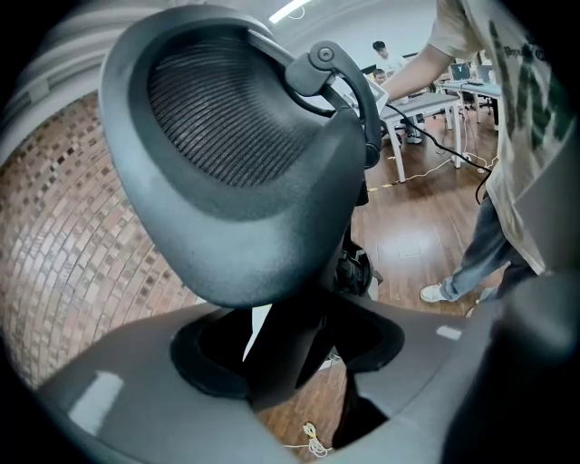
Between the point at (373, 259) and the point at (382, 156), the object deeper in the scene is the point at (382, 156).
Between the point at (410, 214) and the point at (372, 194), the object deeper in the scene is the point at (372, 194).
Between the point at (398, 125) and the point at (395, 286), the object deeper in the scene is the point at (398, 125).
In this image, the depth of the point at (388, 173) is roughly 1.5m.
